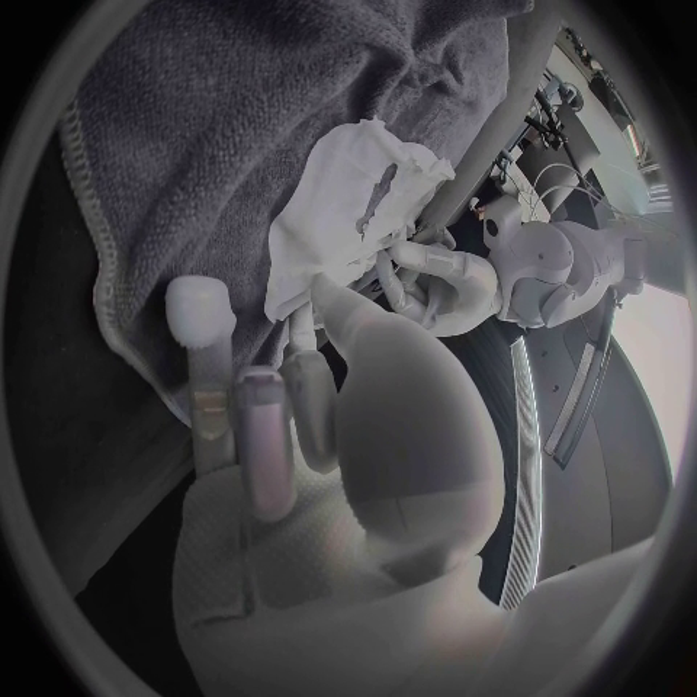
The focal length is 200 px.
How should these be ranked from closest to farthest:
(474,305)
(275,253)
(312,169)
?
(312,169)
(275,253)
(474,305)

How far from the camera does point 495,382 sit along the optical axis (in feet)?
4.513

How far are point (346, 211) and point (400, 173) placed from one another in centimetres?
5.7

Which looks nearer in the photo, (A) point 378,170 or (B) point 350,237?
(A) point 378,170

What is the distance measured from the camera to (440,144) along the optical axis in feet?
0.392

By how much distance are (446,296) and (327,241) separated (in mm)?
149

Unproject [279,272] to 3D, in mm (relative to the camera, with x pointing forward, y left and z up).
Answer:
(98, 33, 32)

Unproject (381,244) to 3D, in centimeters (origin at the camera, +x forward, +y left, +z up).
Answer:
(17.8, -3.8, 8.1)

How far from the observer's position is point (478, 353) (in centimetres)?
141.0

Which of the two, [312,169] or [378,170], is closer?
[312,169]

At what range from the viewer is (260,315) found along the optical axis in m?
0.108

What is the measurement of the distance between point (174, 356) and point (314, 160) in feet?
0.305

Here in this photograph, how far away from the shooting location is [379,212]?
138 millimetres

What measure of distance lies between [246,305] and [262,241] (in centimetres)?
3.1

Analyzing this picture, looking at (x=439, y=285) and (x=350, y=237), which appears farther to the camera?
(x=439, y=285)

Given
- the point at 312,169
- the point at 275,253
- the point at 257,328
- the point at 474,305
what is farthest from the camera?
the point at 474,305

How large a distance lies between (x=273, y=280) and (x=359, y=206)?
0.063m

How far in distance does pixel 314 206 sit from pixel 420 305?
0.164m

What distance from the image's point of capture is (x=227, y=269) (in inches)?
2.67

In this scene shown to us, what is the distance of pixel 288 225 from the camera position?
0.258ft

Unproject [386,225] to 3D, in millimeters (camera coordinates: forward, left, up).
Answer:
(161, -40, 89)

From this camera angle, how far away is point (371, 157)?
0.263 feet

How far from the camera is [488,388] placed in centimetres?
128.0
